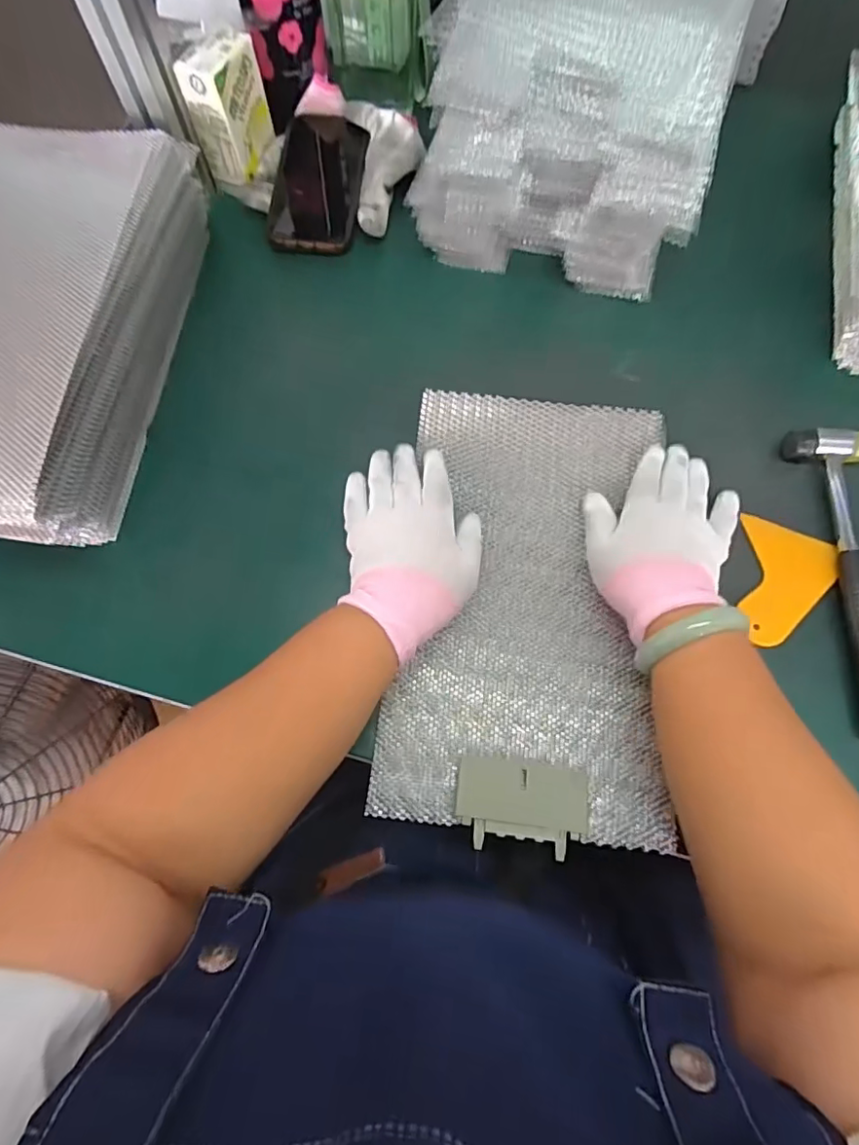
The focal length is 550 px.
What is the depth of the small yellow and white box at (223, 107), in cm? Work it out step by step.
Opposite edges: (203, 36), (253, 178)
Real size ≈ 14.0 cm
Size in pixels = √((253 − 203)² + (178 − 36)²) = 151 px
Depth = focal length × real size ÷ size in pixels = 550 × 14.0 ÷ 151 = 51.0 cm
